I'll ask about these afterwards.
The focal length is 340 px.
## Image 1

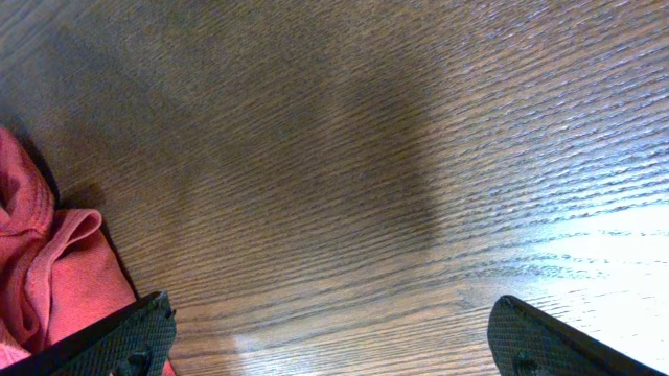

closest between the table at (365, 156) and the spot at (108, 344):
The spot at (108, 344).
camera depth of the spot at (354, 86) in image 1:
12.0 cm.
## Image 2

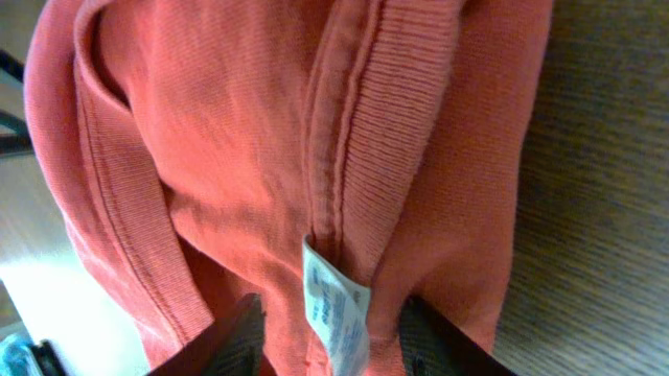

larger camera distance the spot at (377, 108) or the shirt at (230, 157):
The shirt at (230, 157).
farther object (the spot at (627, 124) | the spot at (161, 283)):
The spot at (161, 283).
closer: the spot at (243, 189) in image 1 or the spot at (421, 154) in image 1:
The spot at (421, 154) in image 1.
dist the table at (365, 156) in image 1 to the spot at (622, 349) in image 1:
11.2 cm.
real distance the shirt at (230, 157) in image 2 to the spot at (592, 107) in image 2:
9.4 cm.
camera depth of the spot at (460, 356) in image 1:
13.5 cm.
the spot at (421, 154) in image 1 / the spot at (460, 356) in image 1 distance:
8.3 cm.
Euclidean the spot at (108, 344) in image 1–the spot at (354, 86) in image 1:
10.0 cm.
